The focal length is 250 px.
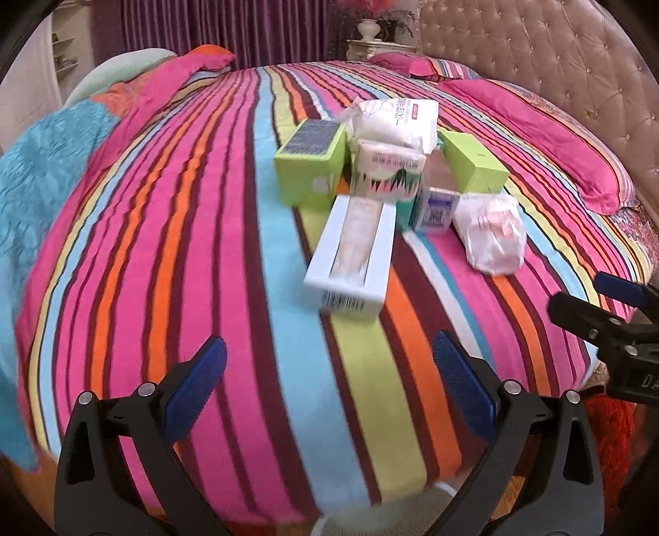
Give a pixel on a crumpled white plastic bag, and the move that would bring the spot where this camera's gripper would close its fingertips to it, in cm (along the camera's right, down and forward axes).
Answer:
(490, 235), offset (12.7, -6.1, 3.8)

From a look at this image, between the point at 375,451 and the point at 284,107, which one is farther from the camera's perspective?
the point at 284,107

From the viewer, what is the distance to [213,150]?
0.312 metres

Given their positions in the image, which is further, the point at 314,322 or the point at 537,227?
the point at 537,227

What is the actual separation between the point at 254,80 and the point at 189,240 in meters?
0.828

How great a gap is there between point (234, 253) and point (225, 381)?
0.332 ft

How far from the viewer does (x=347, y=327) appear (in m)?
0.158

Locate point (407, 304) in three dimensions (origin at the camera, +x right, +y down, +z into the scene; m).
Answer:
(0.054, 0.024, 0.168)

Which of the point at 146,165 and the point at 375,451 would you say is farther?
the point at 146,165

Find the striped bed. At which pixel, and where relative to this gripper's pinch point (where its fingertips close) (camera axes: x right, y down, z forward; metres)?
[173,231], offset (-0.152, -0.072, 0.082)

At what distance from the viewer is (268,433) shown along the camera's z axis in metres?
0.121

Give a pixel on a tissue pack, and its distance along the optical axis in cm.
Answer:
(387, 173), 17.2 cm

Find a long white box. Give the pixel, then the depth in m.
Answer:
(350, 256), 0.153 m

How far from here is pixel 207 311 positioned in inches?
6.42

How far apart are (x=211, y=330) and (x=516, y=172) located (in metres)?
0.451

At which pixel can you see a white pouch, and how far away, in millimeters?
(396, 120), 208 millimeters

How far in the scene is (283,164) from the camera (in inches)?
7.63

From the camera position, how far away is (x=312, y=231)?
20.9 cm

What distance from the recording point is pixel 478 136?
388 millimetres

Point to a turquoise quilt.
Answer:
(37,177)

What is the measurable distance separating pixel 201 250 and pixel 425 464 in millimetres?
231

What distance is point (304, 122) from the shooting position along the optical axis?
22.9cm

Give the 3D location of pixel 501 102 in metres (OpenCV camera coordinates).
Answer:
(0.513, -0.496, 0.497)
